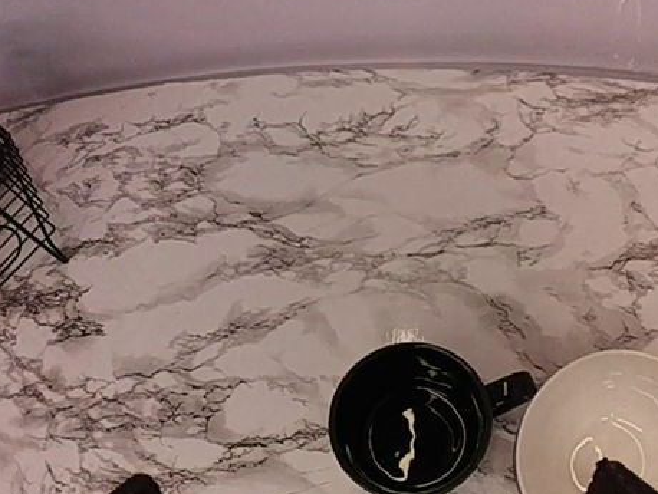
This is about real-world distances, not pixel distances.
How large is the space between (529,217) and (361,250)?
14.3 cm

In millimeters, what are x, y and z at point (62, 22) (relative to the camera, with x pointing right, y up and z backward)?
(-342, 283, -525)

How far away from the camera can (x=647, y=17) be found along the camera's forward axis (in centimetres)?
39.4

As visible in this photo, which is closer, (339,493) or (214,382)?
(339,493)

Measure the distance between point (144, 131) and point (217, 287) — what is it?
0.794ft

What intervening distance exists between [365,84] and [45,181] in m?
0.402

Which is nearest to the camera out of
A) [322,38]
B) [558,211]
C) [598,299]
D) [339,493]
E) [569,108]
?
[339,493]

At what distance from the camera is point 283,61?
21.63 inches

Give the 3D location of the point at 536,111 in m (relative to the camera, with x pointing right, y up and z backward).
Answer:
(0.200, 0.134, -0.441)

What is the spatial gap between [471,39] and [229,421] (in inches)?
17.16

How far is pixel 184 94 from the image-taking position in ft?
1.835

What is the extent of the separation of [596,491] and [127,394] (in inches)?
15.09

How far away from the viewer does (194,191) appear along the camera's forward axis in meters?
0.476

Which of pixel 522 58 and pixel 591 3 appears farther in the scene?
pixel 522 58

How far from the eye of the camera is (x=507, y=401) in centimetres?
25.9

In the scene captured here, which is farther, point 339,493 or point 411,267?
point 411,267

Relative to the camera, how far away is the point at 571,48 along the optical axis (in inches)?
17.97

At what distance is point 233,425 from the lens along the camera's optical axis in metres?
0.354

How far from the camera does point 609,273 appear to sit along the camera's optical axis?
34.9 centimetres

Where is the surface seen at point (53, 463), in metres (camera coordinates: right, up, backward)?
(-0.247, -0.188, -0.365)

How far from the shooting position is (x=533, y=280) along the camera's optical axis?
0.361 m

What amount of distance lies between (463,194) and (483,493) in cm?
24.2

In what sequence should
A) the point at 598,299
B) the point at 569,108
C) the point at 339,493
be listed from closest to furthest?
the point at 339,493
the point at 598,299
the point at 569,108
